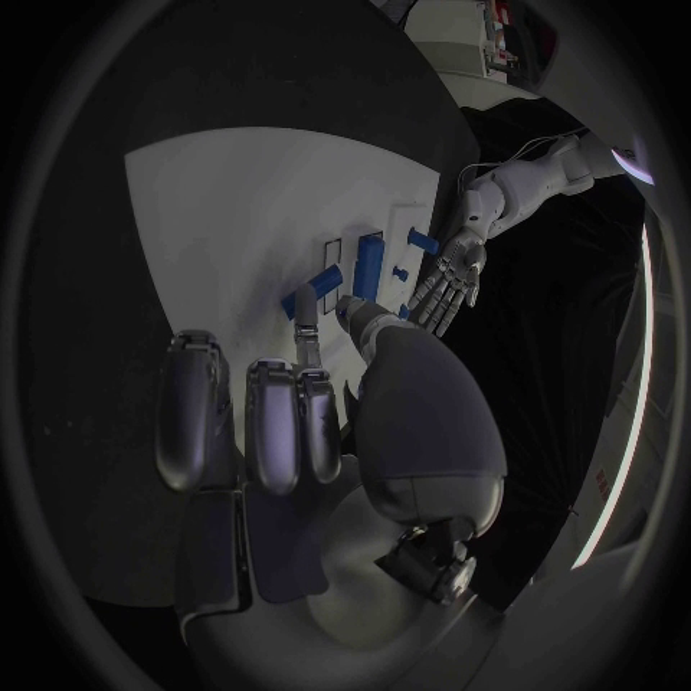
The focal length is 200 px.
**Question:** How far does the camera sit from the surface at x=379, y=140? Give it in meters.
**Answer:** 0.147

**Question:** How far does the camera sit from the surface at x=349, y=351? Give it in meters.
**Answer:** 0.257

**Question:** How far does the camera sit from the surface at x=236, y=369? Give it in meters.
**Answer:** 0.137

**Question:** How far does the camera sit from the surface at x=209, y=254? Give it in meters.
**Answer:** 0.092

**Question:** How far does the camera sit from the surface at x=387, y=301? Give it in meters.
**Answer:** 0.286

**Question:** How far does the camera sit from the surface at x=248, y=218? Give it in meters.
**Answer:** 0.101

